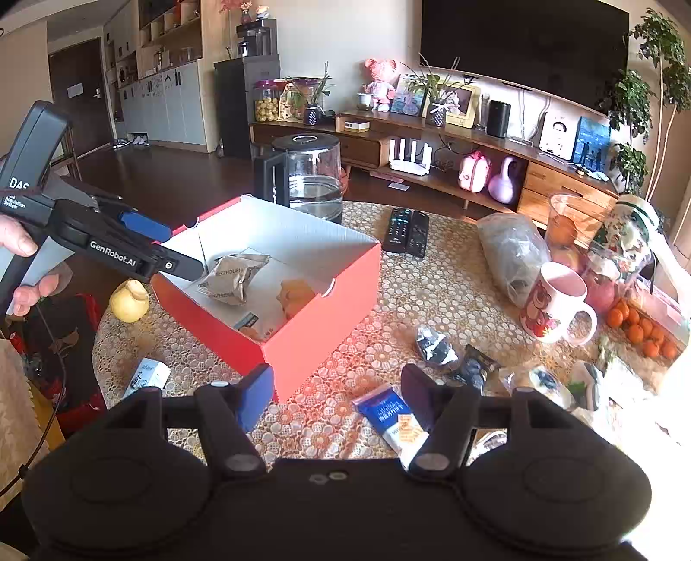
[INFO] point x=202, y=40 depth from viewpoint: 2.041 meters
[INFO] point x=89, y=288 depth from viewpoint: 1.339 meters
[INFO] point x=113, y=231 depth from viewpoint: 0.170 meters
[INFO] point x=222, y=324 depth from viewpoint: 0.301 meters
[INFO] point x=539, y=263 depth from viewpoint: 0.435 meters
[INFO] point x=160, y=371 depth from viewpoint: 0.351 meters
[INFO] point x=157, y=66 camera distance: 2.833 meters
